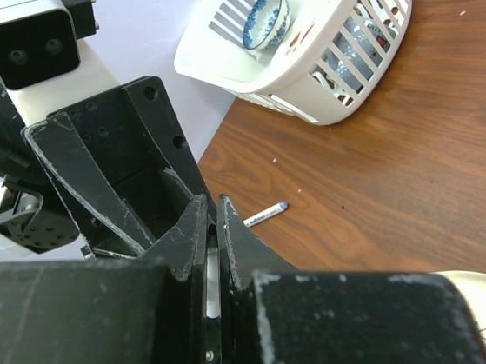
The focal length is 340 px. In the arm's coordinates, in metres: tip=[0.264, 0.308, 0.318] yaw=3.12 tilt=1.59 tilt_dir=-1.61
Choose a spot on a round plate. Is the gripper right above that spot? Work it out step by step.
Round plate: pixel (471, 284)
Spot straight below the gripper: (469, 329)
Gap right in the picture ≈ 0.019 m
Gap up in the picture ≈ 0.032 m
Picture right, in the arm's axes = (cos(yaw), sin(yaw)) = (cos(3.12), sin(3.12)) = (-1.000, 0.022)
Picture up, in the arm's axes = (-sin(yaw), cos(yaw)) = (-0.022, -1.000)
Move = gap right × picture right + gap up × picture up = 0.019 × (-1.000, 0.022) + 0.032 × (-0.022, -1.000) = (-0.020, -0.032) m
Goal = tip + move = (0.264, 0.308) + (-0.020, -0.032) = (0.244, 0.276) m
Length of the move = √((-0.020)² + (-0.032)²) = 0.038 m
Lined up (within 0.02 m)? 0.038 ≥ 0.02, so no
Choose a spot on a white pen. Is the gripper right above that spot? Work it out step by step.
White pen: pixel (280, 208)
Spot straight below the gripper: (469, 329)
Gap right in the picture ≈ -0.170 m
Gap up in the picture ≈ 0.203 m
Picture right, in the arm's axes = (cos(yaw), sin(yaw)) = (cos(3.12), sin(3.12)) = (-1.000, 0.022)
Picture up, in the arm's axes = (-sin(yaw), cos(yaw)) = (-0.022, -1.000)
Move = gap right × picture right + gap up × picture up = -0.170 × (-1.000, 0.022) + 0.203 × (-0.022, -1.000) = (0.166, -0.207) m
Goal = tip + move = (0.264, 0.308) + (0.166, -0.207) = (0.430, 0.101) m
Length of the move = √(0.166² + (-0.207)²) = 0.265 m
Lined up (within 0.02 m)? 0.265 ≥ 0.02, so no
